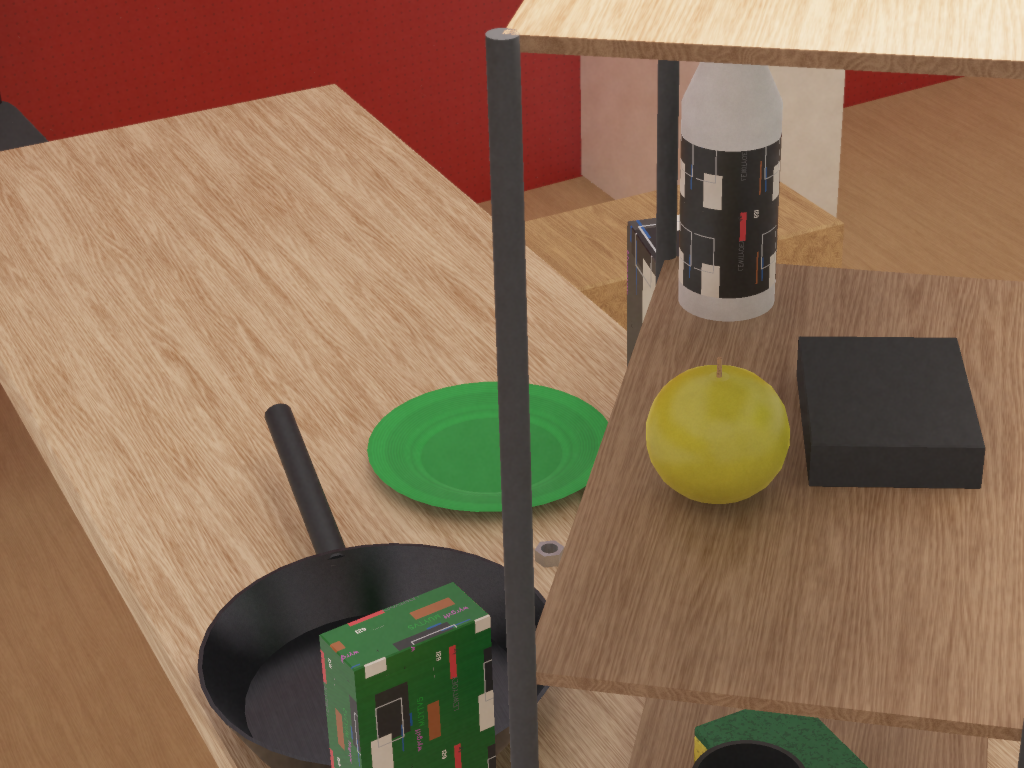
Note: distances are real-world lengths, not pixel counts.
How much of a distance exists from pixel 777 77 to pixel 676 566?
2.737 m

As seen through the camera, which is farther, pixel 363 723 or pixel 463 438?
pixel 463 438

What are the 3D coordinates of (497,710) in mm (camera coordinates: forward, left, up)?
(1327, 10, -216)

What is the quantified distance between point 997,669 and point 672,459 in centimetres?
18.5

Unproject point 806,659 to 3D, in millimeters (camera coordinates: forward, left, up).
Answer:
(887, -130, -122)

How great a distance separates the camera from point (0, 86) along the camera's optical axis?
3381 millimetres

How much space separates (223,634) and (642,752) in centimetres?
29.4

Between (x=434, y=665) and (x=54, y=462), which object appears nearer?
(x=434, y=665)

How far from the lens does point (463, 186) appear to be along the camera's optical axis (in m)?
3.940

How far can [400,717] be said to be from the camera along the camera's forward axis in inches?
44.16

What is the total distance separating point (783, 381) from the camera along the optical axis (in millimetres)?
1100

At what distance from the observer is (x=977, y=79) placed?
447.3 cm

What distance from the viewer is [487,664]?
1143mm

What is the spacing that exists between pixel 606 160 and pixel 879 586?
3.069 meters

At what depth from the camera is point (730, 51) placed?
2.372 feet

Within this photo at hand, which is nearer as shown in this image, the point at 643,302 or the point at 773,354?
the point at 773,354

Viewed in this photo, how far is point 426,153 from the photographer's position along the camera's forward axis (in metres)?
3.864
